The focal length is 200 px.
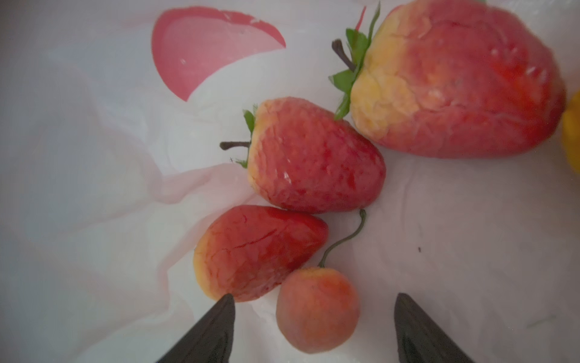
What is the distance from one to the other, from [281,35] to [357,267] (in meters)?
0.16

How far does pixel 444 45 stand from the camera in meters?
0.06

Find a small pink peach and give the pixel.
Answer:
(316, 311)

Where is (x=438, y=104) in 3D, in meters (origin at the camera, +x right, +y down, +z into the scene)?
(0.044, -0.022, 0.062)

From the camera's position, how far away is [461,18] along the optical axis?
61 millimetres

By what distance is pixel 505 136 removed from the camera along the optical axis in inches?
2.47

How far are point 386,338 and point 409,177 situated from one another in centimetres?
7.6

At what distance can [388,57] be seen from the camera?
70mm

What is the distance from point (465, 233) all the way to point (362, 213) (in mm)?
45

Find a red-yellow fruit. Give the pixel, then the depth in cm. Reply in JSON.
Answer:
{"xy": [257, 251], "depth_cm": 9.3}

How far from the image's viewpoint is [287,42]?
0.15 metres

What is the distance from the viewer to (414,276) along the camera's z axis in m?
0.10

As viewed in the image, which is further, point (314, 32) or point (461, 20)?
point (314, 32)

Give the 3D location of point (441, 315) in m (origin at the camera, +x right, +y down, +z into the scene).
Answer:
(0.065, 0.057, 0.092)

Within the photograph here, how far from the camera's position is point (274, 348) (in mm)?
127

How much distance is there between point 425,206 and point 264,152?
0.08 meters

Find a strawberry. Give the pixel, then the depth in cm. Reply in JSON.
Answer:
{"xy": [313, 157], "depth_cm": 8.7}

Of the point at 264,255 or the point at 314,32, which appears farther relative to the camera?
the point at 314,32

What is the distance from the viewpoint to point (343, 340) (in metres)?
0.09

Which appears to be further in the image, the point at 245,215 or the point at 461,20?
the point at 245,215
